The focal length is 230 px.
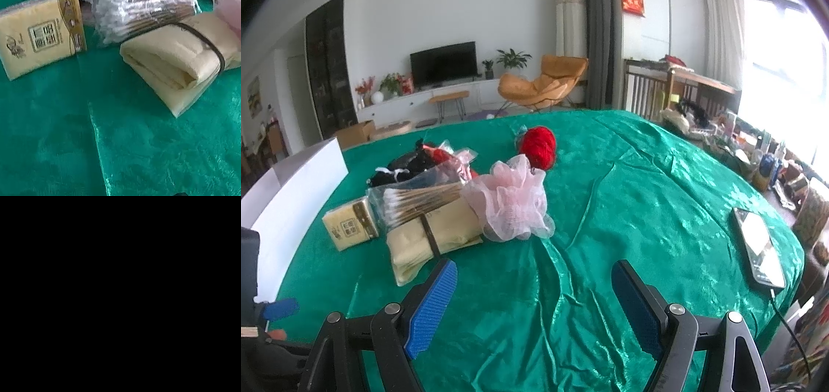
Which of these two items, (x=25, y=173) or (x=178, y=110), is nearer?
(x=25, y=173)

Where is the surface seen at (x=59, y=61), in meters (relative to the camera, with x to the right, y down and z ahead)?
(-0.050, -0.031, 0.186)

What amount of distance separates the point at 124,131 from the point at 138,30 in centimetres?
9.9

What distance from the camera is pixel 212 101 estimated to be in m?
0.173

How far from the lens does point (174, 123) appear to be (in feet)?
0.512

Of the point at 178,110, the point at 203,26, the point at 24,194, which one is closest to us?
the point at 24,194

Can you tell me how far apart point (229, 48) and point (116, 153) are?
0.131m

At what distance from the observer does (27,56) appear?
16.4 cm

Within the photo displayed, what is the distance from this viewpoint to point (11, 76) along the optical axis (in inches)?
6.53

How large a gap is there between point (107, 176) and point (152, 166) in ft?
0.093

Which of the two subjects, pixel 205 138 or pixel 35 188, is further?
pixel 205 138

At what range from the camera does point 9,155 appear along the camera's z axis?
0.128 metres

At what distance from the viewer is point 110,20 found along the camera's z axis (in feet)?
0.608

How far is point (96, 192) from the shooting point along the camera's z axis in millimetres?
120

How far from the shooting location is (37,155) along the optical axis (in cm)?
13.1

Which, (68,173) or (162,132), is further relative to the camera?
(162,132)

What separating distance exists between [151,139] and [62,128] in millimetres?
59

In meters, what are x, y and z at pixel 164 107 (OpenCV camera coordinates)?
(0.032, 0.006, 0.164)

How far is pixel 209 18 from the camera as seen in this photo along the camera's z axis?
196 mm

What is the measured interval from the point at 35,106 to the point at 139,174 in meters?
0.087

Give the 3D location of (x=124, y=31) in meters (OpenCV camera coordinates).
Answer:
(0.005, -0.058, 0.193)

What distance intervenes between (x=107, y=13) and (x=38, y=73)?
0.077 m

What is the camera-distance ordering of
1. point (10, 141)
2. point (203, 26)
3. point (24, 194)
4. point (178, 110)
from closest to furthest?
point (24, 194) → point (10, 141) → point (178, 110) → point (203, 26)
